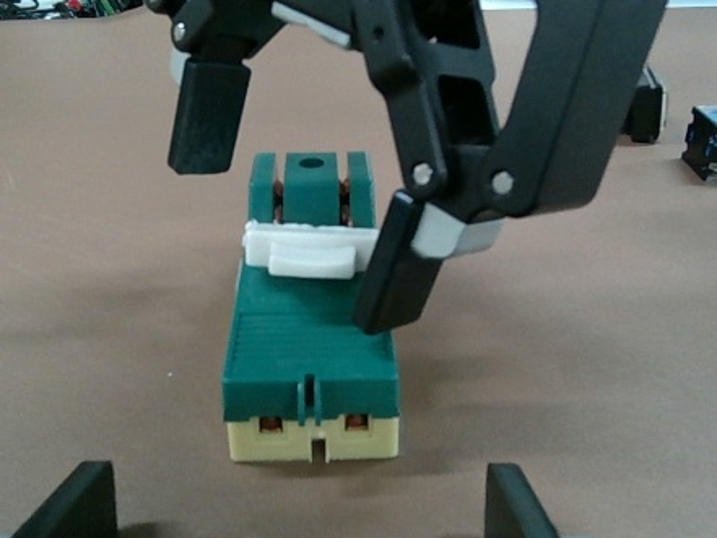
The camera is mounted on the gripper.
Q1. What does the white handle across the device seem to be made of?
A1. Plastic

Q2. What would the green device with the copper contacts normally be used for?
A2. Switching an electrical circuit on or off

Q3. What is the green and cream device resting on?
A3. It is resting on a plain brown surface.

Q4. The white lever seen at x=306, y=251 and the spot at pixel x=93, y=267: how much farther off is the second one? (in centimetres) Roughly is fine.
A4. Approx. 8 cm.

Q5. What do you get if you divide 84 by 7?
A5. Dividing 84 by 7 gives 12.

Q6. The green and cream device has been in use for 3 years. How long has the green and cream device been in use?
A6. 3 years

